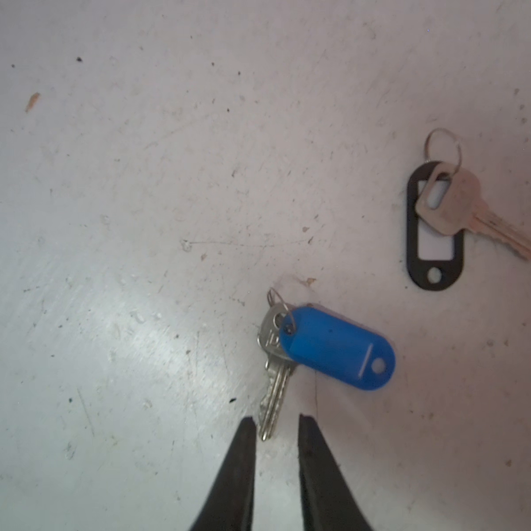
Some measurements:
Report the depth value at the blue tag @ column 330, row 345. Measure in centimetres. I'd estimate 11.9 cm.
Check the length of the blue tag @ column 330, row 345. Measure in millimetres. 49 mm.
